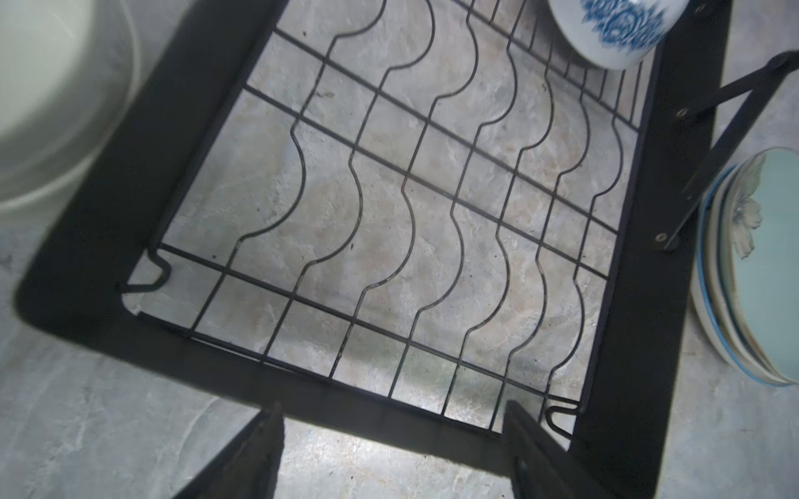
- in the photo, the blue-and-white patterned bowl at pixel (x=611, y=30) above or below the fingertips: above
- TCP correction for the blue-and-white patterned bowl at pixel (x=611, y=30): 160 mm to the right; 134 mm up
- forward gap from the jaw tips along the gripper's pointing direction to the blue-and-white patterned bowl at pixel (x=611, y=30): 184 mm
